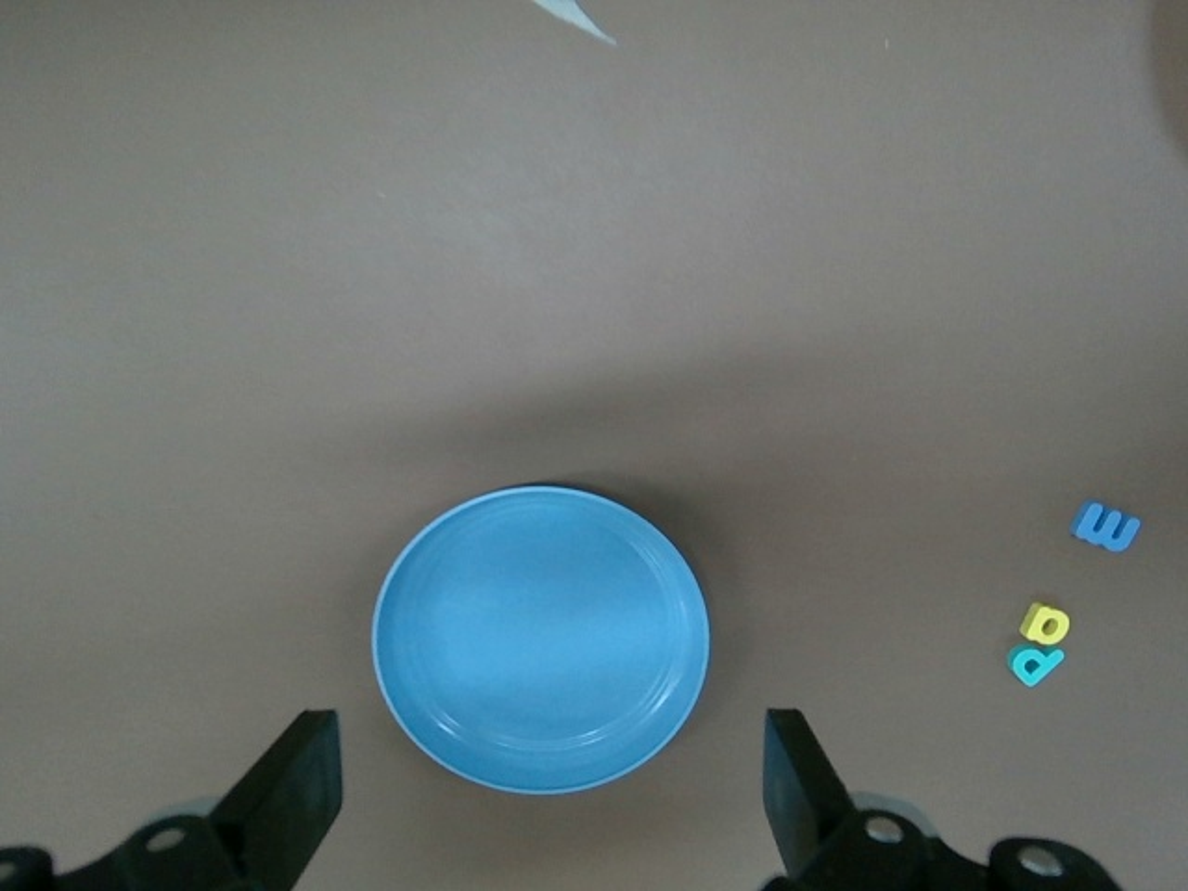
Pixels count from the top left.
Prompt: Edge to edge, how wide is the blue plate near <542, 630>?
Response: 7.7 inches

